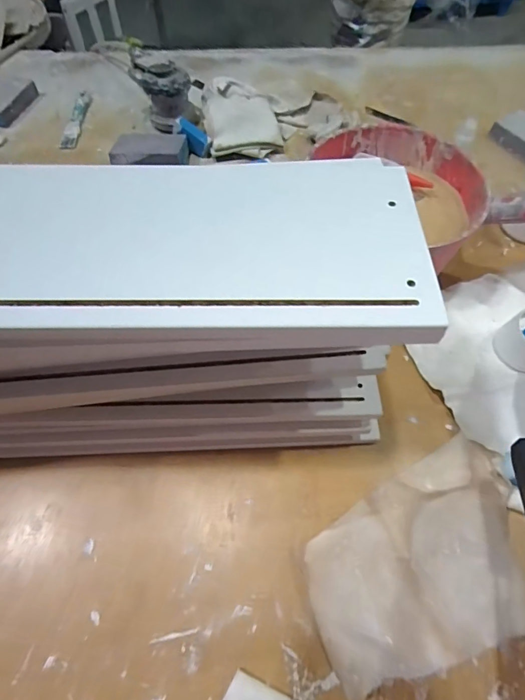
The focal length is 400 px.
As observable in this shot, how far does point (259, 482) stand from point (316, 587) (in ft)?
0.322

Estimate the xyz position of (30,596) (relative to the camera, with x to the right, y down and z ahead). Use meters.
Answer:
(-0.194, 0.206, 0.332)

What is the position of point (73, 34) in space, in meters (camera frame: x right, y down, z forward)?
(-0.752, -1.256, 1.585)

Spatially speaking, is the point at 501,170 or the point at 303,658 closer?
the point at 303,658

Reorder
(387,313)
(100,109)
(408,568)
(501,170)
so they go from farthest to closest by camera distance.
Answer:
(100,109)
(501,170)
(408,568)
(387,313)

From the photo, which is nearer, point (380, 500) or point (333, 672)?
point (333, 672)

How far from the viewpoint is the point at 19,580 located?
0.337 m

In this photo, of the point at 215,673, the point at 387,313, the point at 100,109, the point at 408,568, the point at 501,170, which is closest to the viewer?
the point at 387,313

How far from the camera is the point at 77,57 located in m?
0.751

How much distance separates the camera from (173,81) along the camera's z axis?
0.584 meters

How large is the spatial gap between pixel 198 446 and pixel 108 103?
641 mm

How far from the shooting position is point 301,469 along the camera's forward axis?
0.391 m

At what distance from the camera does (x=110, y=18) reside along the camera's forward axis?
1.701 meters

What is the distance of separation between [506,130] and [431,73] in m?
0.227

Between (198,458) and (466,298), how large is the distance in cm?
36.9

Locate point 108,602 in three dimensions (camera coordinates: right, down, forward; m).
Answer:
(-0.128, 0.211, 0.333)

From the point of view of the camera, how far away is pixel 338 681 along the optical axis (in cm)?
30.7

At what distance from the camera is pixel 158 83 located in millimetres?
586

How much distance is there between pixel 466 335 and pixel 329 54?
2.155 feet

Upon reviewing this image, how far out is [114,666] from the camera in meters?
0.311

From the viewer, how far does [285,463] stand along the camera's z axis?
39.3 cm

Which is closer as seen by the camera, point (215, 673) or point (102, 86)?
point (215, 673)

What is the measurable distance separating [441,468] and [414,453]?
3.1 centimetres
